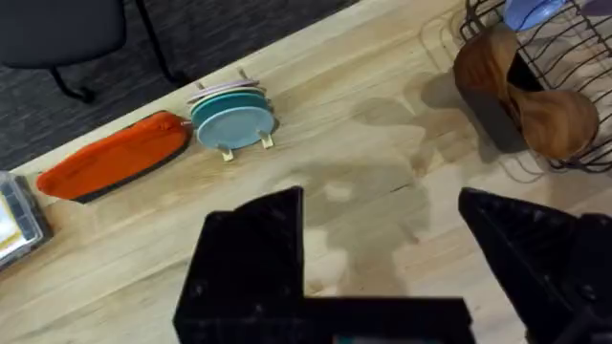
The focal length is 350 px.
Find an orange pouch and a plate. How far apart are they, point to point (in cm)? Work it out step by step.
Orange pouch: pixel (120, 158), depth ≈ 52.4 cm
Plate: pixel (228, 130), depth ≈ 51.0 cm
Gap in the image plane ≈ 17.0 cm
Depth gap = 52.4 - 51.0 = 1.4 cm
Distance = √(gap in the image plane² + depth gap²) = √(17.0² + 1.4²) = 17.1 cm
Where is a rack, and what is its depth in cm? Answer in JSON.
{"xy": [564, 56], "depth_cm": 55.7}
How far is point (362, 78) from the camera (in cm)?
58.3
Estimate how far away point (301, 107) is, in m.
0.585
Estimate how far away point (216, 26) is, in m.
1.603
